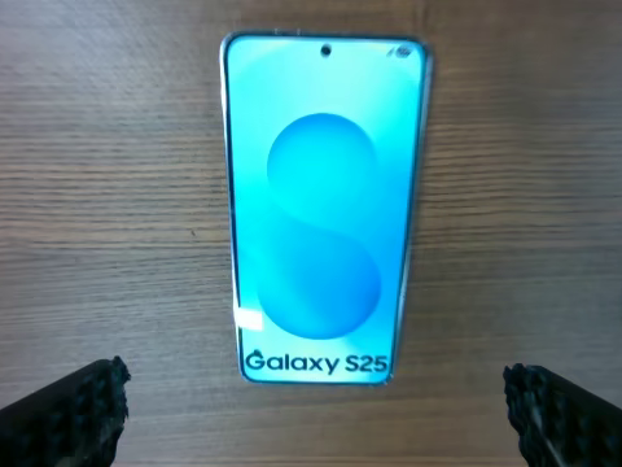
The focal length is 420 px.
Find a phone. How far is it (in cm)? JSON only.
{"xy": [325, 92], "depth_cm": 14.3}
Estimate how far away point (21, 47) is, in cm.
14.4
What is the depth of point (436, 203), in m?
0.167
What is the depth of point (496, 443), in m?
0.216
